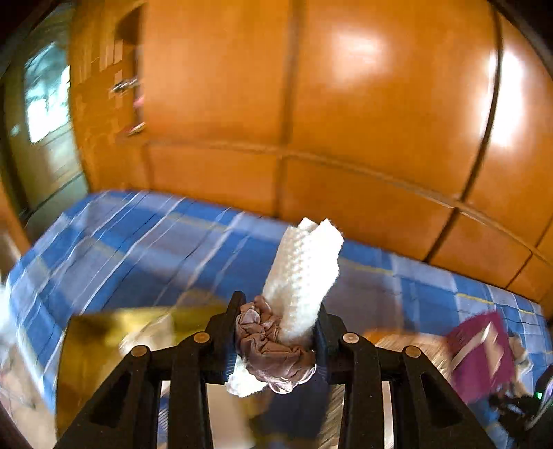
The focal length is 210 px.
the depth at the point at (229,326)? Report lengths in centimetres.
8.3 centimetres.
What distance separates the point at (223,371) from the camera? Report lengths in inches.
2.4 inches.
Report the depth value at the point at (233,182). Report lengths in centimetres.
46.6 centimetres.
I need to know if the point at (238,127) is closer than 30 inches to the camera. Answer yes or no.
Yes.
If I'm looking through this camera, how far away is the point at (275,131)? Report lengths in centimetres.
36.4 centimetres.
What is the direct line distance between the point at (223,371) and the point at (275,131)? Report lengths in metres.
0.395 metres.
